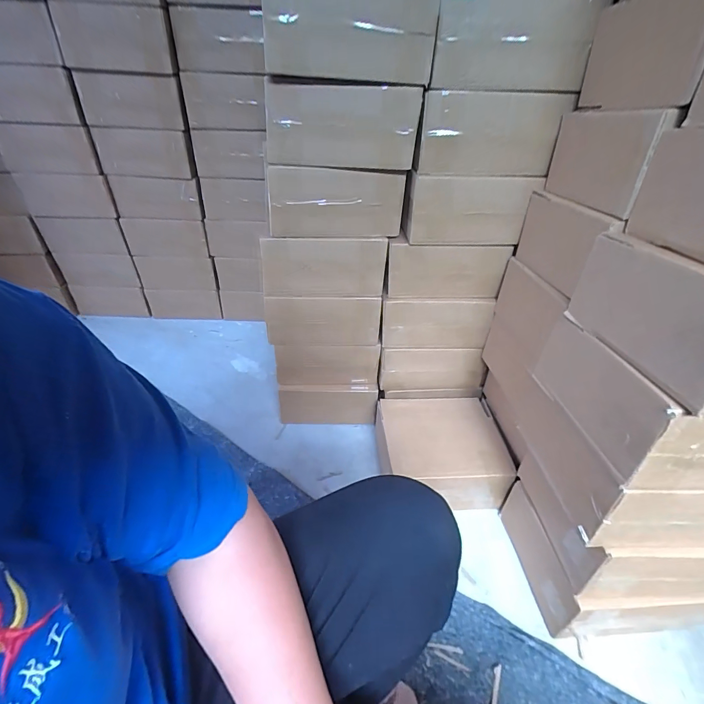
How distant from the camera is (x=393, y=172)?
0.666 metres

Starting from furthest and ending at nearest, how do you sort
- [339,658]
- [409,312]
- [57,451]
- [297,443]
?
[297,443]
[409,312]
[339,658]
[57,451]

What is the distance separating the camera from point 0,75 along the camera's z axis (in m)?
1.022

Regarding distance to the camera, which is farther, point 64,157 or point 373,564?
point 64,157

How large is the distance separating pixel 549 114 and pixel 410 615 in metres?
0.731

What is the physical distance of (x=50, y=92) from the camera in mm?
1046

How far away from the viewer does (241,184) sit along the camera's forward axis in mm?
1086

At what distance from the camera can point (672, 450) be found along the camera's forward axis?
424mm

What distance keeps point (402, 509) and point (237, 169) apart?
1.030 m

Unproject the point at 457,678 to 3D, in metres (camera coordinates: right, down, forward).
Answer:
(0.166, 0.514, 0.600)

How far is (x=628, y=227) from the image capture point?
19.58 inches

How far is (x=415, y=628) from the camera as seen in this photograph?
345 mm

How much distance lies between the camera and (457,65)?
0.559 meters

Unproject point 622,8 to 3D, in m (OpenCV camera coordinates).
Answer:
(0.371, -0.471, 0.523)

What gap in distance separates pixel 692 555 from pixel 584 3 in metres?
0.811

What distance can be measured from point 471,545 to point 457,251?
0.598m

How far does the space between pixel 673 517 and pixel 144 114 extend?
139.9cm

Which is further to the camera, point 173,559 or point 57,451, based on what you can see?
point 173,559

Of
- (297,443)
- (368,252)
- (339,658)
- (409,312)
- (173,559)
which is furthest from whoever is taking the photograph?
(297,443)

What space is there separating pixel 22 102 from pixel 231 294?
74.8cm

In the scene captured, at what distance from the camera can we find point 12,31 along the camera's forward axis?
0.973 meters

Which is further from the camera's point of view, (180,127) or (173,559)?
(180,127)

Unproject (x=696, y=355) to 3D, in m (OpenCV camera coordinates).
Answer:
(0.345, 0.003, 0.382)
